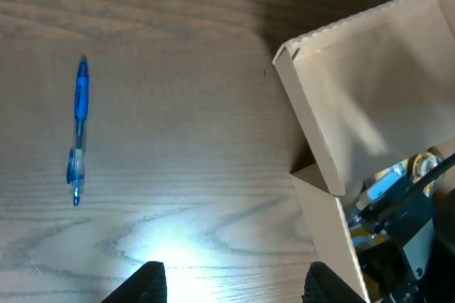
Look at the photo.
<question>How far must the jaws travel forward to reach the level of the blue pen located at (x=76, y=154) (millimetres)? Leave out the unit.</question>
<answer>240</answer>
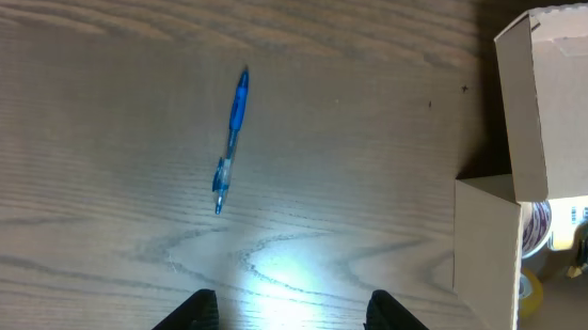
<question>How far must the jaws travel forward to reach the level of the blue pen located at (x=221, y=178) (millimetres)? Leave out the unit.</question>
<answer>245</answer>
